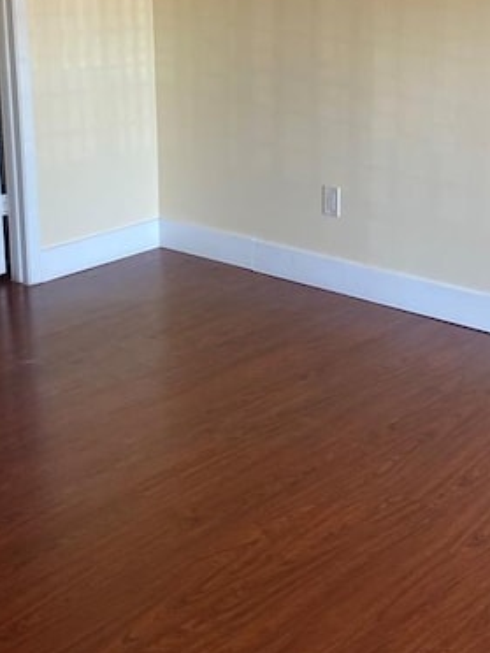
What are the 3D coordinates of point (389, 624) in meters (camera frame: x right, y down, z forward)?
(0.33, 0.66, 2.48)

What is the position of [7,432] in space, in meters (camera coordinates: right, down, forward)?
(-0.73, 0.32, 3.43)

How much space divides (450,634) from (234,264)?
2657mm

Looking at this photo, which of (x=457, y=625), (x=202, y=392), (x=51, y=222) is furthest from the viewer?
(x=51, y=222)

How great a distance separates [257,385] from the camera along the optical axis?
146 inches

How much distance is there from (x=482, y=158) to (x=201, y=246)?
5.19 feet

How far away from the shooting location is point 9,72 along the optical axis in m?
4.37

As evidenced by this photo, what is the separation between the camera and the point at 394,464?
315 cm

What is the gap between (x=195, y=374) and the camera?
3793mm

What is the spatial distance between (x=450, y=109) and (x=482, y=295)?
722mm

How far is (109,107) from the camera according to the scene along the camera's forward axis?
4.77 meters

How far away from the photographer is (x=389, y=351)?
12.9ft

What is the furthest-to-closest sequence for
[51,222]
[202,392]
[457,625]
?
[51,222]
[202,392]
[457,625]

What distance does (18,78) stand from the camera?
14.3ft

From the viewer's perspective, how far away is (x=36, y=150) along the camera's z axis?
14.9ft

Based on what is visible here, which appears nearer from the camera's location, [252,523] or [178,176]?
[252,523]

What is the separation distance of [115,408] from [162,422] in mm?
196

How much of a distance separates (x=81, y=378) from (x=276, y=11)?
1713 mm

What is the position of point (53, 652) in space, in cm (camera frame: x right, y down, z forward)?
(-41, 69, 244)

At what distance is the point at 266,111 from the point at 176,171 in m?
0.64

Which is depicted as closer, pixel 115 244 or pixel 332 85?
pixel 332 85

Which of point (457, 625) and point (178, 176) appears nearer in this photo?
point (457, 625)

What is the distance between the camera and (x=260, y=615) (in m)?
2.53
